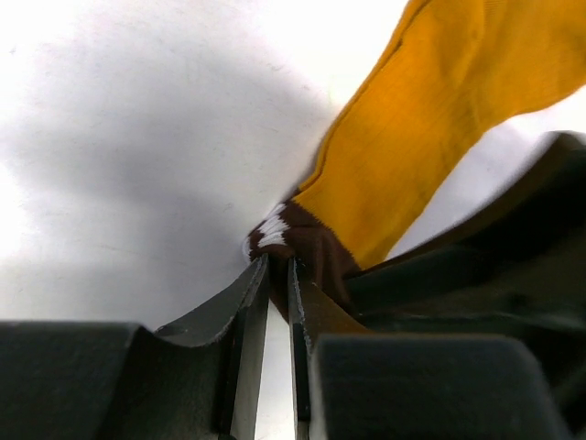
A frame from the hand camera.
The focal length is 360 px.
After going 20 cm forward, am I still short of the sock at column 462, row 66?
no

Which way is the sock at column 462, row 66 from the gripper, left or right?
right

